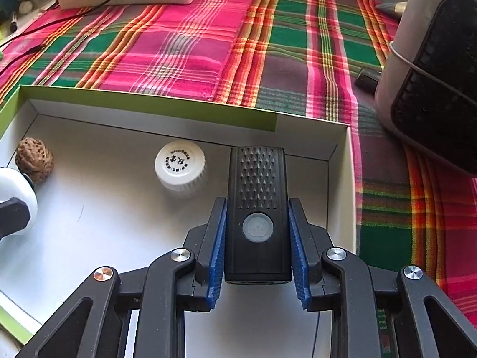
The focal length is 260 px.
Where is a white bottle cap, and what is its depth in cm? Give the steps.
Position in the image: (181, 159)
Endpoints: (178, 140), (181, 194)
Span in pixels = sqrt((181 - 178)^2 + (194 - 140)^2) = 54 px
Physical span: about 2.8 cm
Distance from the camera = focal length * physical span / span in pixels = 260 * 2.8 / 54 = 13.5 cm
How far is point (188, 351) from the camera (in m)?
0.089
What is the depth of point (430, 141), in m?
0.142
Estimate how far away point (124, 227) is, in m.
0.122
